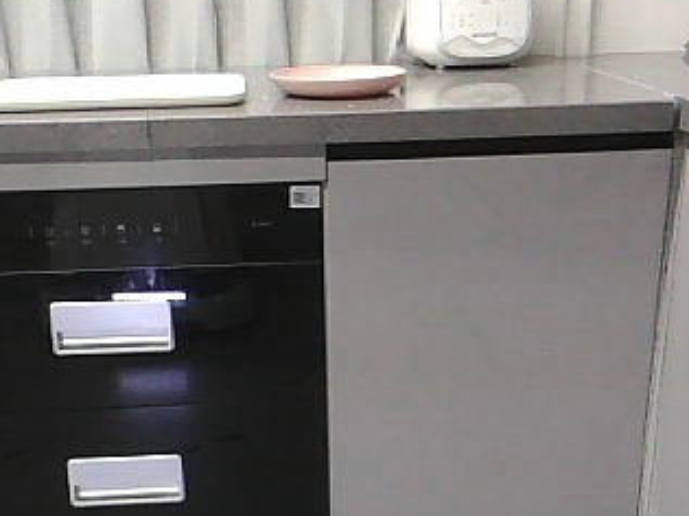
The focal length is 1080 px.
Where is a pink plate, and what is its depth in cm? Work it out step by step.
Pixel: (309, 79)
Opposite edges: (272, 80), (403, 80)
Size in the image = 403 − 272 = 131 px
Actual size ≈ 18.3 cm
Depth = focal length × actual size / size in the image = 1080 × 18.3 / 131 = 150.9 cm
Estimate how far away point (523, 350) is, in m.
1.53
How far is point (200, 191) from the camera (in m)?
1.42
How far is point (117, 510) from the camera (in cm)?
159.9
